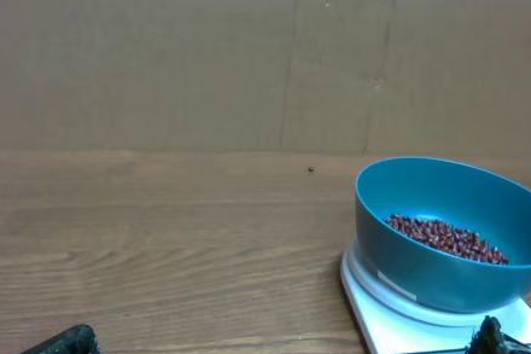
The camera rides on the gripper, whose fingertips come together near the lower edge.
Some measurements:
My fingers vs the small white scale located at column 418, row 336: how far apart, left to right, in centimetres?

Around 9.6 centimetres to the right.

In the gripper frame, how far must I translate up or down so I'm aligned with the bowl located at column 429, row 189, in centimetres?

The gripper should go 8.1 centimetres down.

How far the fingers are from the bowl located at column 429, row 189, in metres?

0.330 metres, roughly.

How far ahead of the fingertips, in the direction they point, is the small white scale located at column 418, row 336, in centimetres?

Something like 15.3 centimetres.

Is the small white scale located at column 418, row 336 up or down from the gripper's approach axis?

Move down.

